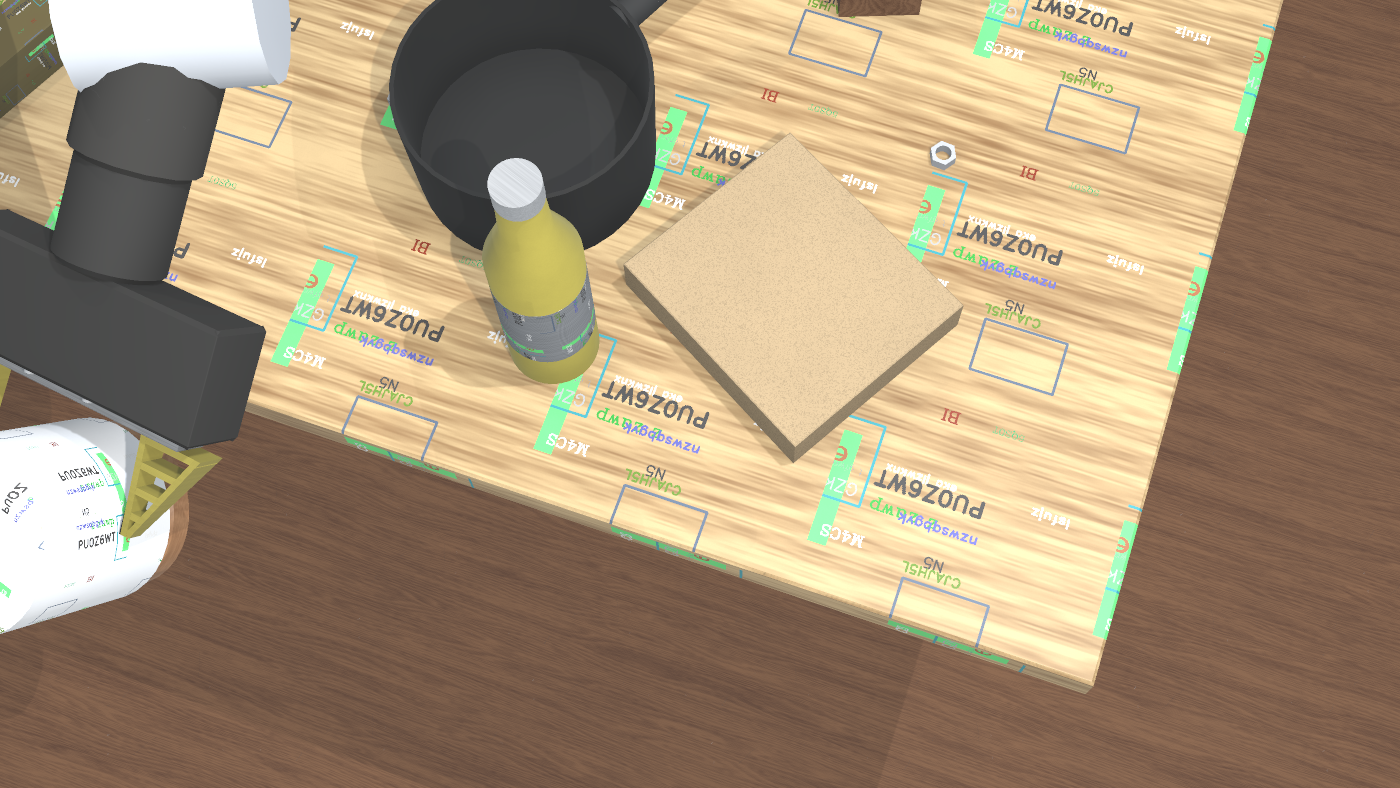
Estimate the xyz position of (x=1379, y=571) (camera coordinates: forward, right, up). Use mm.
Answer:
(1970, 752, -196)

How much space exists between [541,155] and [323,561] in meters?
0.902

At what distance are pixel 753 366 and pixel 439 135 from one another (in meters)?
0.284

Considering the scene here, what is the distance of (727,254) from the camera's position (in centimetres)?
116.1

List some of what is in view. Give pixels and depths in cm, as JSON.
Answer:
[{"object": "box", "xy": [792, 296], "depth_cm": 115.0}, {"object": "nut", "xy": [946, 149], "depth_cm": 121.9}]

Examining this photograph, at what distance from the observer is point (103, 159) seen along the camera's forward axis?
0.743m

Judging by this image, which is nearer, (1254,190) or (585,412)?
(585,412)

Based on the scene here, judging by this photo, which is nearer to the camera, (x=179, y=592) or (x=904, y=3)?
(x=904, y=3)

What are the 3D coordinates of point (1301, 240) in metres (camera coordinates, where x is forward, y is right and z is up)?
(2.109, 0.712, 0.182)

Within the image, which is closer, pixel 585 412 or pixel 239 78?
pixel 239 78

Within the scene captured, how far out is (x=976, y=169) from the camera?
121.8 centimetres

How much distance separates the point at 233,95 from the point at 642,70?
295mm

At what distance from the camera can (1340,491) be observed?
6.568ft

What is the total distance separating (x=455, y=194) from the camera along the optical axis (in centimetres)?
112.3

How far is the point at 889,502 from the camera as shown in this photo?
113.7 centimetres

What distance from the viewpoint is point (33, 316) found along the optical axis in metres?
0.780

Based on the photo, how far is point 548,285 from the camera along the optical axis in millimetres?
1032

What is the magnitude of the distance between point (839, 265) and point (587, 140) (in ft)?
0.666
